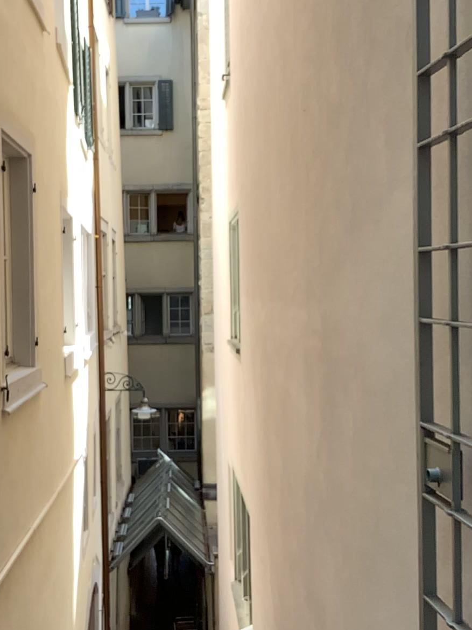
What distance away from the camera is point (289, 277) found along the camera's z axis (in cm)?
424

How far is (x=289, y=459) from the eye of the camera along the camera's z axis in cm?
412

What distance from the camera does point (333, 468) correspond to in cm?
339

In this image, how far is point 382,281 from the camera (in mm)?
2505

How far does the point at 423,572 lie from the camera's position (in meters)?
1.95

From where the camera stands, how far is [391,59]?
7.82 ft

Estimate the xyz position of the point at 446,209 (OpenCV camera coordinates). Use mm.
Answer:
(440, -221, 1853)

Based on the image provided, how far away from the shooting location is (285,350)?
14.2 ft

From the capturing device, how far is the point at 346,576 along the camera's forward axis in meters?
3.19

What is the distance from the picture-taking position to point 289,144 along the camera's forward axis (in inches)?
169

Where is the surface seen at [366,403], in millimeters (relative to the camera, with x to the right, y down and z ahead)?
(408, 276, 2781)

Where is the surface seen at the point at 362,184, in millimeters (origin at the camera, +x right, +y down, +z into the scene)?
(406, -419, 2838)

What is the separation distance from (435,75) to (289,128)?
2.48m
